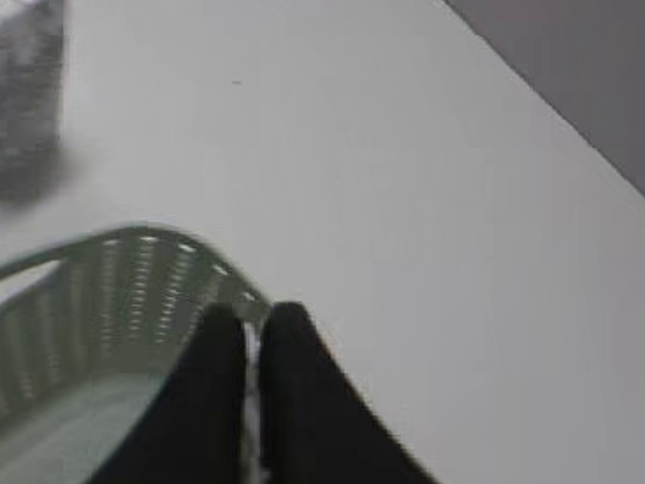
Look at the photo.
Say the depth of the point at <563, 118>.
0.438 m
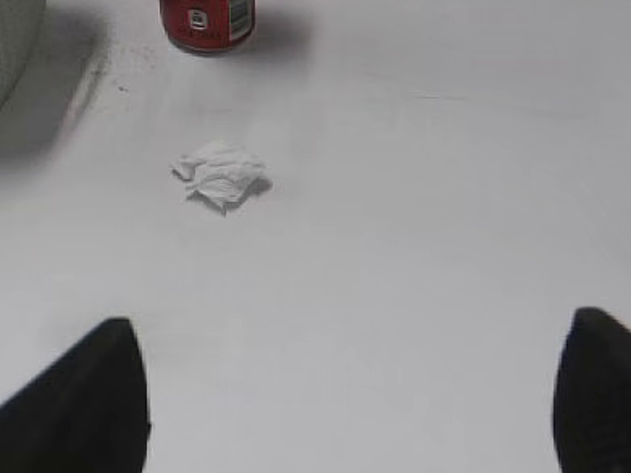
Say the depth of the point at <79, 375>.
0.099 m
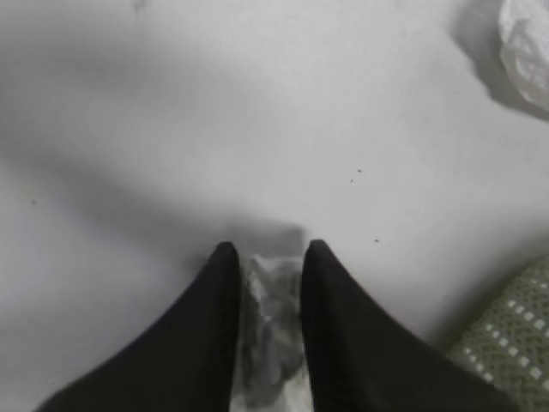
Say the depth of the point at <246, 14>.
0.111 m
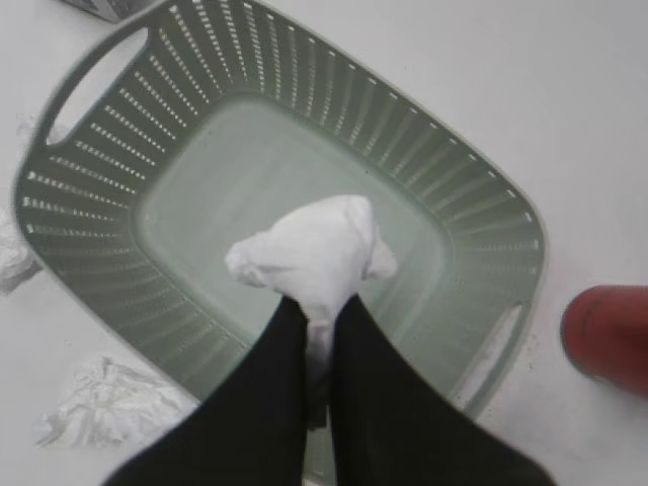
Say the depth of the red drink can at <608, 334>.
0.240 m
